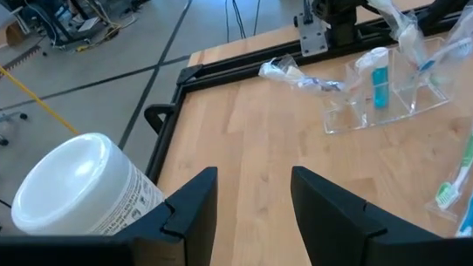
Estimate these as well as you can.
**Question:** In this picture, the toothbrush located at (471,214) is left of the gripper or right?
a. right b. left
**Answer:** a

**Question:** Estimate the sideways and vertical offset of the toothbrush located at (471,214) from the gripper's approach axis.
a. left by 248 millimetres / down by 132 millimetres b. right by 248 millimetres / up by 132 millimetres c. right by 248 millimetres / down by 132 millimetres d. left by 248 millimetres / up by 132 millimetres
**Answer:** c

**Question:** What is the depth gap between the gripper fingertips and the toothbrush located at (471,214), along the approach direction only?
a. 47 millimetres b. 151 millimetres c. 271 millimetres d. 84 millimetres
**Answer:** b

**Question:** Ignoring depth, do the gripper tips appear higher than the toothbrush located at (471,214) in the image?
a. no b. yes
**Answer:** b

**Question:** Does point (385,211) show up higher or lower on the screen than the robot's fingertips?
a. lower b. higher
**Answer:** a

